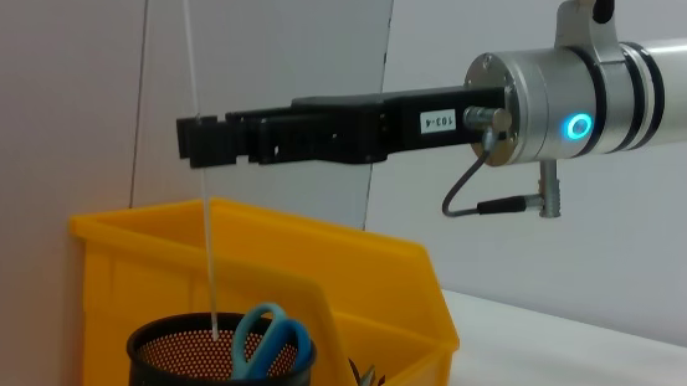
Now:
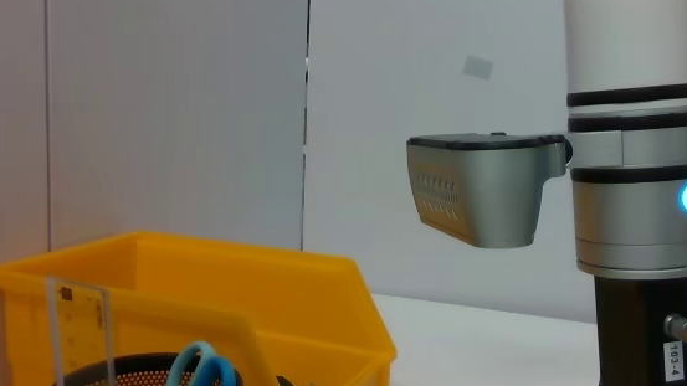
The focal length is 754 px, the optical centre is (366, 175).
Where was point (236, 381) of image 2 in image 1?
[311, 346]
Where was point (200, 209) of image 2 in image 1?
[273, 183]
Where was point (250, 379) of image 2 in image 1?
[321, 347]
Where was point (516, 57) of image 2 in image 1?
hidden
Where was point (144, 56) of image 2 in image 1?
[235, 27]
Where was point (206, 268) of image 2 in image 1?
[277, 240]
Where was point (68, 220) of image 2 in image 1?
[151, 179]
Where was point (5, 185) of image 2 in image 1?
[96, 138]
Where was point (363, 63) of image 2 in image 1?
[445, 55]
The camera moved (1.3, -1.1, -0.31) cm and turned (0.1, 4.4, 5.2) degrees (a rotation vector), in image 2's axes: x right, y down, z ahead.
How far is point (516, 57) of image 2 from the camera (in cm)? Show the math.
Match in image 1: hidden, so can't triangulate
Estimated depth ≈ 79.7 cm
